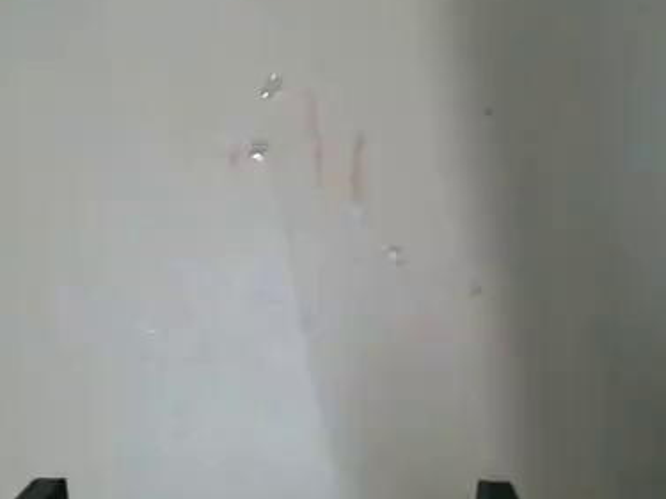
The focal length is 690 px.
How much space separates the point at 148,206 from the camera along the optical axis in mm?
596

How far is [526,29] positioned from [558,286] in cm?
21.2

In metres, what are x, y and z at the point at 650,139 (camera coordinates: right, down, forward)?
(0.256, -0.089, 0.564)

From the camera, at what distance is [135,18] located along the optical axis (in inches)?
22.60

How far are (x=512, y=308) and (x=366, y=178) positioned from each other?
166 mm

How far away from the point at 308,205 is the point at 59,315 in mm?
248

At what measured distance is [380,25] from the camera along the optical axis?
0.56m

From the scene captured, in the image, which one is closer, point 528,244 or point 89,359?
point 528,244

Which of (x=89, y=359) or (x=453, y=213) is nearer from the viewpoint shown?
(x=453, y=213)

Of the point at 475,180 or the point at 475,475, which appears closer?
the point at 475,180

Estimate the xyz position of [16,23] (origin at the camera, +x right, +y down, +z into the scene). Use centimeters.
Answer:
(-26.9, -19.2, 58.0)

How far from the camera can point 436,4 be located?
55.9 cm

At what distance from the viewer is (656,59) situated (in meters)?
0.56

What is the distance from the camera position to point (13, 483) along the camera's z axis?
0.64 meters

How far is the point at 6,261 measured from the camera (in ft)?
2.00

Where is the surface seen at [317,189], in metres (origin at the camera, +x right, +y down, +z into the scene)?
(-0.014, -0.051, 0.585)

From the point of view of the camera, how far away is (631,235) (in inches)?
22.66

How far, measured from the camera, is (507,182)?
1.888 feet

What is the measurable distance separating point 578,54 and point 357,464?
0.40 metres

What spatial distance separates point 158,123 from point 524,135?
0.30m

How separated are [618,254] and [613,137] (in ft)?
0.32
